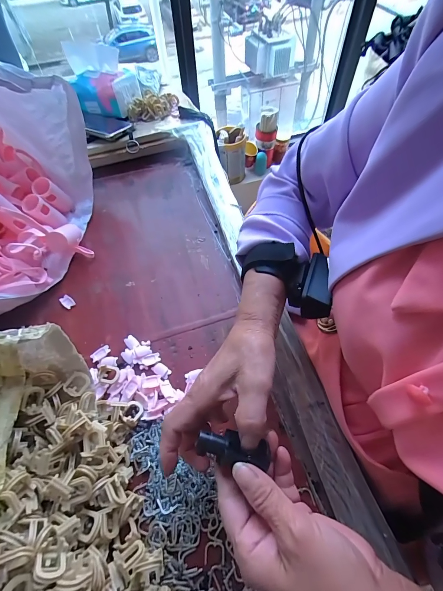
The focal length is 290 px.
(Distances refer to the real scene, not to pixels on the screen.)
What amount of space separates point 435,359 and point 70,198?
0.54 m

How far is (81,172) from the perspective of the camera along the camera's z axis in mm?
491

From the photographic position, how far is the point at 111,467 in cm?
28.3

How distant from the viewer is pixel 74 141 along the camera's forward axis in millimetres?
475

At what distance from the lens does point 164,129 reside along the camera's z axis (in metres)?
0.57

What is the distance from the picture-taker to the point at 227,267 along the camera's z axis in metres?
0.43

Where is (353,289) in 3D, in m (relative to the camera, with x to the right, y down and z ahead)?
(0.095, -0.004, 0.207)

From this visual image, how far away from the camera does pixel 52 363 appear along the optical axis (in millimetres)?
305

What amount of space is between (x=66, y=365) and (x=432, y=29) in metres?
0.39

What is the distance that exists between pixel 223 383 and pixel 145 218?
14.90 inches

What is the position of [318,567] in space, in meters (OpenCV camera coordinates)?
(0.051, 0.143, 0.151)

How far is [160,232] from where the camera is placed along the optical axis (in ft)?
1.61

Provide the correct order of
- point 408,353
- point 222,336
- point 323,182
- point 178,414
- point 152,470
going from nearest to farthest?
point 408,353 → point 178,414 → point 323,182 → point 152,470 → point 222,336

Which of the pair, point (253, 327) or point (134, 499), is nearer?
point (253, 327)

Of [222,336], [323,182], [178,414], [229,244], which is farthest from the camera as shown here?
[229,244]

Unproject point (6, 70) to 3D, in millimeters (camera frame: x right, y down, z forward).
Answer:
(-280, -294, 375)

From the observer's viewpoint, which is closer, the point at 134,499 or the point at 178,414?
the point at 178,414

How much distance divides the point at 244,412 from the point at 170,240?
345mm

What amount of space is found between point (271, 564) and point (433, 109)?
273 millimetres

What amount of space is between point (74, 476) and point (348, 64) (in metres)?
1.59

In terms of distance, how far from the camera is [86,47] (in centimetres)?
55.5

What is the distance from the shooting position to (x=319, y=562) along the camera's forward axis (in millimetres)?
152

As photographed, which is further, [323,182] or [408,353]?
[323,182]
